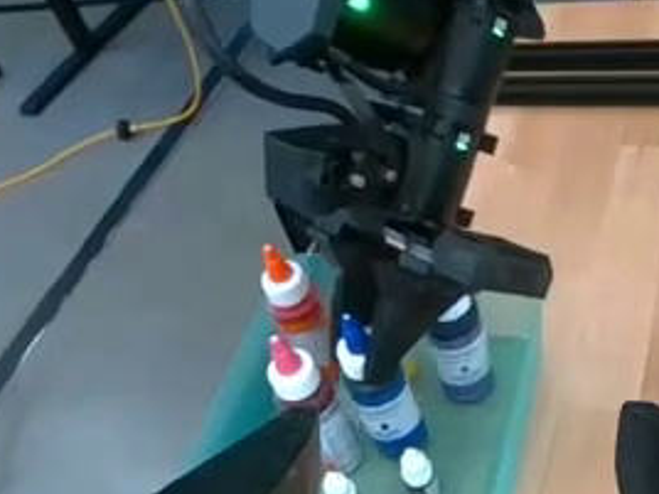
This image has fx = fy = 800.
From the viewpoint of this photo, the spot at pixel (x=539, y=310) is 50cm away.
From the viewpoint of this photo, the spot at pixel (x=579, y=47) is 74cm away.
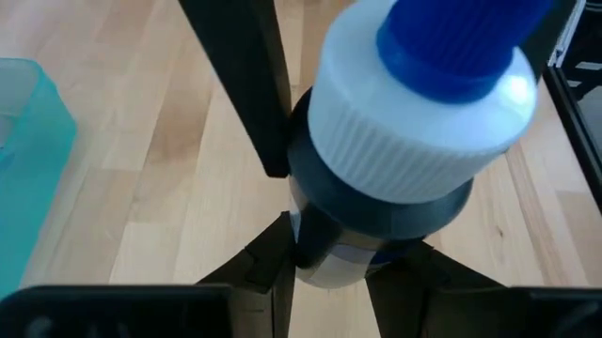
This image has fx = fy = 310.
From the viewpoint of this photo, the spot at pixel (x=184, y=24) is 37cm away.
From the viewpoint of this photo, the spot at pixel (x=284, y=245) is 8cm away.
